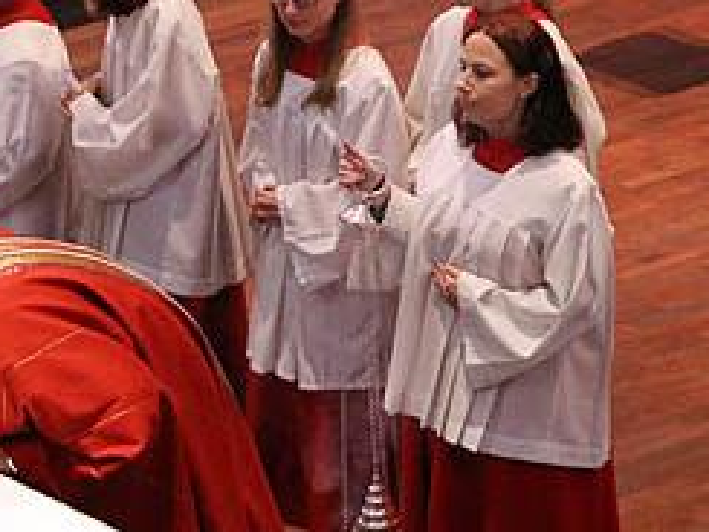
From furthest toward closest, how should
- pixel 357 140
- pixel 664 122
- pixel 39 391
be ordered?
pixel 664 122, pixel 357 140, pixel 39 391

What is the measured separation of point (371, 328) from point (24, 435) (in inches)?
121

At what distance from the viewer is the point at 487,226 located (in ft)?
50.0

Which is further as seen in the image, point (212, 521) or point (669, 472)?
point (669, 472)

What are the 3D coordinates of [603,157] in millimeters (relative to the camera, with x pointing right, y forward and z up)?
(711, 21906, 310)

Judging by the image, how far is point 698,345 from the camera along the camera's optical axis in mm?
19599

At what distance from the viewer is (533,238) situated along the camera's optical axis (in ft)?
49.9

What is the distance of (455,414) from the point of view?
15.5 m

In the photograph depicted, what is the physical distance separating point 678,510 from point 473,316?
2.69 meters

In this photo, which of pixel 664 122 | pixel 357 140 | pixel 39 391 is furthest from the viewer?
pixel 664 122

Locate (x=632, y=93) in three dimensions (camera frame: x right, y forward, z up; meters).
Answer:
(0.84, 23.04, 0.52)

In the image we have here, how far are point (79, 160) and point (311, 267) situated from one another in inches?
35.2

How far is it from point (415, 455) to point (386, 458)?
32.7 inches

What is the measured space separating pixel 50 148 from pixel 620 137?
5158mm

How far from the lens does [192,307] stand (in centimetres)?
1752

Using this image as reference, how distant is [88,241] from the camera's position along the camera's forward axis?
58.0 ft

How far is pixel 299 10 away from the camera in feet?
53.1

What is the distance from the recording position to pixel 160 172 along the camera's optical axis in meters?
17.2

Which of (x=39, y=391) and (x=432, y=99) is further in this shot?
(x=432, y=99)

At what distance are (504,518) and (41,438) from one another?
2060 millimetres

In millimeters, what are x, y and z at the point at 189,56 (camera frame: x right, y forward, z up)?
(-366, 17032, 466)

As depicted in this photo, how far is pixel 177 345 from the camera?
554 inches

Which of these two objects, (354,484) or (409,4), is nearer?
(354,484)
